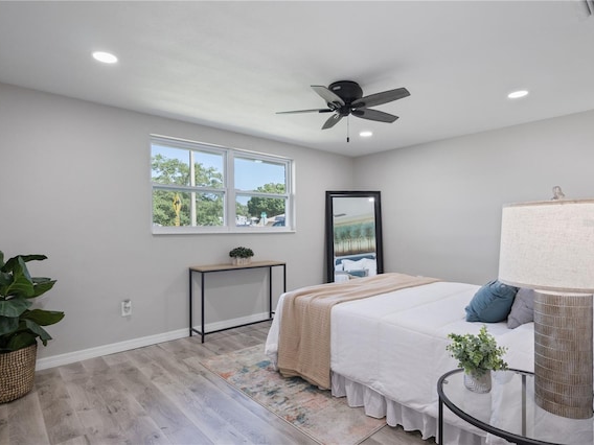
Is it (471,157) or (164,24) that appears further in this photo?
(471,157)

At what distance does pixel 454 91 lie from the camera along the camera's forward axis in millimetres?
3183

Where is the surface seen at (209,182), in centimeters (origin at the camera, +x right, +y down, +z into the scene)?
(-111, -51, 429)

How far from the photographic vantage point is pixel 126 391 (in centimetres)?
260

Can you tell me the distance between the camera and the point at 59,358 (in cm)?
306

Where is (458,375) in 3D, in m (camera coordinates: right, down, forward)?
(0.76, 0.73, 1.64)

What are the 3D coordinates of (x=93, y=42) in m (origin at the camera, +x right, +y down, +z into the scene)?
(-1.36, -1.20, 2.23)

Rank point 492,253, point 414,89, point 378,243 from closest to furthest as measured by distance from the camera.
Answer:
point 414,89 < point 492,253 < point 378,243

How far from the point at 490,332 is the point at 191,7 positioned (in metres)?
2.54

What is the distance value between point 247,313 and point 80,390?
7.12 feet

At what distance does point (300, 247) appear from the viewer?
518 cm

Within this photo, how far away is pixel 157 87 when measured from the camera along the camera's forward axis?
2.97 metres

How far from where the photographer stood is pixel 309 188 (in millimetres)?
5342

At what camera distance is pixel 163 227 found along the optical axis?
3.87 m

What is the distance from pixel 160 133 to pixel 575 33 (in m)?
3.66

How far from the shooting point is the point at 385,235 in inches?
223

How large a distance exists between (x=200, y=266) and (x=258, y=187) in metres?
1.44

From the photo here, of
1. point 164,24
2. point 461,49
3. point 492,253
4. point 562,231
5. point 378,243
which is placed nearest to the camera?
point 562,231

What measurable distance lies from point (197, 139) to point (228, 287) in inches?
73.9

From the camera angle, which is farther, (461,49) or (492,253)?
(492,253)

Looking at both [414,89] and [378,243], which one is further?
[378,243]

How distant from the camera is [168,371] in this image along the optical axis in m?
2.97

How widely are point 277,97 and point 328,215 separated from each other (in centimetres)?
262
